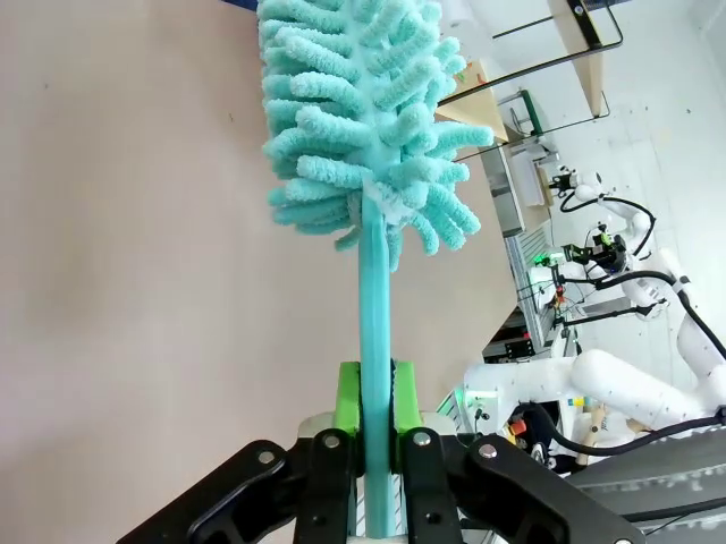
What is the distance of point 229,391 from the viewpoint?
0.329 meters

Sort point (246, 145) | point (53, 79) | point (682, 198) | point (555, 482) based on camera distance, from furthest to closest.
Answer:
point (682, 198) → point (246, 145) → point (53, 79) → point (555, 482)

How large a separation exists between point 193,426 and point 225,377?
52 millimetres

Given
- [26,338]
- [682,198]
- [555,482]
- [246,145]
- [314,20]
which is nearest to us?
[555,482]

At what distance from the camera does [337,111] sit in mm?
120

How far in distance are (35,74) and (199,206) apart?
191mm

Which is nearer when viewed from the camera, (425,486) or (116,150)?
(425,486)

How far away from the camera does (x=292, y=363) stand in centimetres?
39.4

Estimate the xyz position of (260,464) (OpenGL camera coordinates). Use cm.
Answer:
(-2.5, -4.6, -9.2)

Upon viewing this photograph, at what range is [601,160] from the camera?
118.90 inches

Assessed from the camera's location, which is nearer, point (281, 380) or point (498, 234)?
point (281, 380)

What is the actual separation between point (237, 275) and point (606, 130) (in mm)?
3609

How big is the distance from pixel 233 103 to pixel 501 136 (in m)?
0.470

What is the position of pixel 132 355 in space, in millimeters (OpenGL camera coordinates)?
(-169, -56, -264)

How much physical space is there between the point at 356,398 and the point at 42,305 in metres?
0.229

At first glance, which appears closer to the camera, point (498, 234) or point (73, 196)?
point (73, 196)

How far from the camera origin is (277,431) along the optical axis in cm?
36.0

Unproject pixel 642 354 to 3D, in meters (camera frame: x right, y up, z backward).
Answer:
(2.524, -0.691, -3.094)

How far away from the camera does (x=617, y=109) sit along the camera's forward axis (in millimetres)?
2841

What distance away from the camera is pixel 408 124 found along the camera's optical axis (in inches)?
4.45

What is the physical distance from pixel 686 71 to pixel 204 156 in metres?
3.847

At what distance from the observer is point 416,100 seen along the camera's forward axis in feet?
0.393

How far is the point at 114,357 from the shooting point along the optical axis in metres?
0.252
